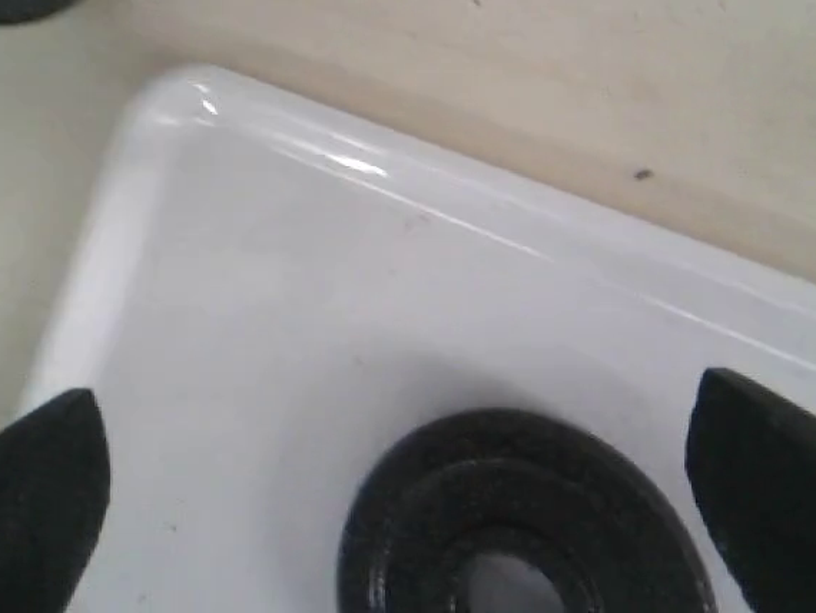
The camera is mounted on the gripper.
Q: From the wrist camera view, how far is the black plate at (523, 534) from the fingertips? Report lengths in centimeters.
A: ~7.0 cm
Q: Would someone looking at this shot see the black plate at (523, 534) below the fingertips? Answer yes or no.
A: yes
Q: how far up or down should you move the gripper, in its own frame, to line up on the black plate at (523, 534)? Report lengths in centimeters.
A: down by 5.3 cm
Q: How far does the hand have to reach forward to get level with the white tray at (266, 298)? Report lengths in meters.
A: ~0.096 m
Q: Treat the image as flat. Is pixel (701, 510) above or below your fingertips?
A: below
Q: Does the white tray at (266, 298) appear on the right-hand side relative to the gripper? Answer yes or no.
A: no
